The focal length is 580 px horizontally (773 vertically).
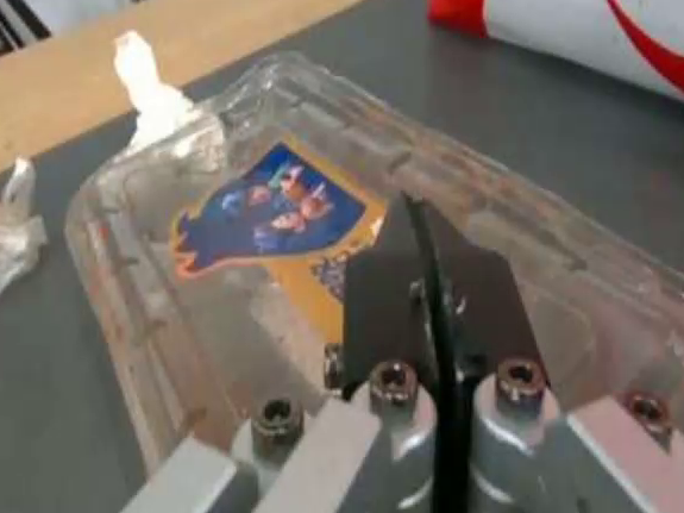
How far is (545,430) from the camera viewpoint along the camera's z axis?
9.0cm

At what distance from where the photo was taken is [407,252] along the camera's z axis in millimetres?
133

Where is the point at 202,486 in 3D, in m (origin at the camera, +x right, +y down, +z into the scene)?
(-0.019, 0.024, 0.081)

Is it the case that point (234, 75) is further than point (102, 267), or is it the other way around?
point (234, 75)

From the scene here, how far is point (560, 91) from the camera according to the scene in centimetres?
27.8

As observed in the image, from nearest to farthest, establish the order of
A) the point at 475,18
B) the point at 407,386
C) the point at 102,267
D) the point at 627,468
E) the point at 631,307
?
the point at 627,468 → the point at 407,386 → the point at 631,307 → the point at 102,267 → the point at 475,18

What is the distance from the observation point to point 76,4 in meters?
2.535

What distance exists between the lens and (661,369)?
0.165m

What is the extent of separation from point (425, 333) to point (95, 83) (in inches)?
14.86

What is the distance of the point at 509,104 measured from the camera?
0.279 meters

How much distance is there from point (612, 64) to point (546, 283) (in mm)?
110

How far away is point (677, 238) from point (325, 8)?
0.309 meters

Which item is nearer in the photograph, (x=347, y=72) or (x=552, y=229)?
(x=552, y=229)

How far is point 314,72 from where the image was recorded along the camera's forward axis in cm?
34.0

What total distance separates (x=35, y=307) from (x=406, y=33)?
0.808ft

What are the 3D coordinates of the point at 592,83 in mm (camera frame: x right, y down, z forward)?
(123, -63, 276)

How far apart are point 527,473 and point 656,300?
0.371 ft

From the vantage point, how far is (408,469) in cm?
9.2

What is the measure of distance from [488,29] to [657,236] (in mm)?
164

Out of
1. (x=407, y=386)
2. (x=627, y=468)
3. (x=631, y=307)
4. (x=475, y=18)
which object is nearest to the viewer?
(x=627, y=468)

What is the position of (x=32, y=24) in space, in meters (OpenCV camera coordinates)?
(-1.150, -0.650, 2.168)

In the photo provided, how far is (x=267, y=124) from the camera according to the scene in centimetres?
30.7

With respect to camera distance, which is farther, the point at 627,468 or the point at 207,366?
the point at 207,366
